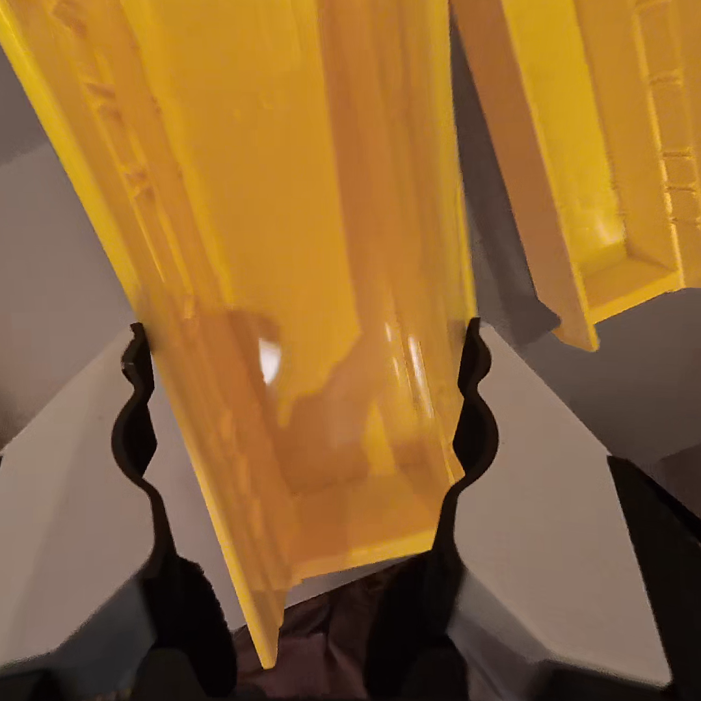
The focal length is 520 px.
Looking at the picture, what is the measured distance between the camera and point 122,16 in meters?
0.19

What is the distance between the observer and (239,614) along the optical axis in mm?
545

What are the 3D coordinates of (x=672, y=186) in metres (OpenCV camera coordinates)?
(0.213, -0.108, 0.383)

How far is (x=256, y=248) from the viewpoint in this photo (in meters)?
0.24

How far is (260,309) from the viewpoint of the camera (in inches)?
9.83

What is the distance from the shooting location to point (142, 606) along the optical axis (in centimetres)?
6.5

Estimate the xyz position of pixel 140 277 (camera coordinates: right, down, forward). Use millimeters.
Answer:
(-60, -20, 142)

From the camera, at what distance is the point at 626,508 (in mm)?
82

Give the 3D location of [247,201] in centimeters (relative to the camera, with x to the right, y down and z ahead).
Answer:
(-4.7, -6.4, 22.9)

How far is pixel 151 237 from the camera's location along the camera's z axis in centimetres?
16.1

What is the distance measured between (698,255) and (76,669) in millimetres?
440

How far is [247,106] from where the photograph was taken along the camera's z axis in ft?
0.70

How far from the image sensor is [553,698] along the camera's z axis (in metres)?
0.06
